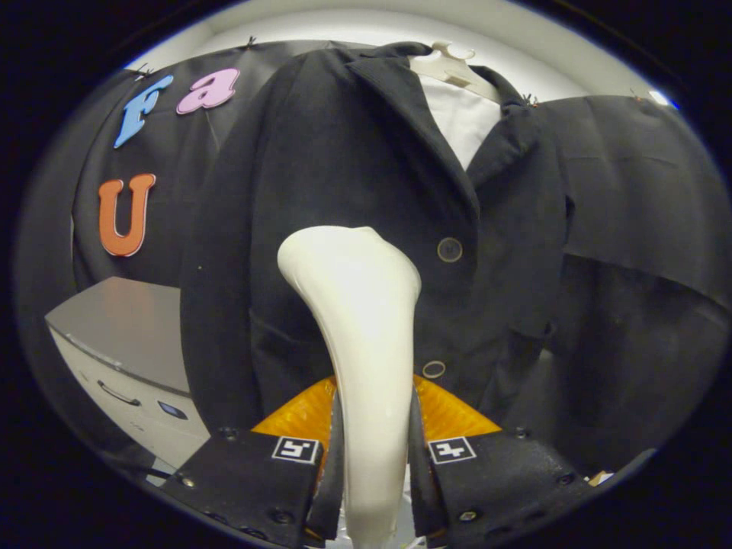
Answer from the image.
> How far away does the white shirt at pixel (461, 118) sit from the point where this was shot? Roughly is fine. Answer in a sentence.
The camera is 18 cm from the white shirt at pixel (461, 118).
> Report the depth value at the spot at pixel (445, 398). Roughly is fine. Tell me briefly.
Around 10 cm.
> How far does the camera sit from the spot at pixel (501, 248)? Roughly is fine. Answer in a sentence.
The camera is 21 cm from the spot at pixel (501, 248).
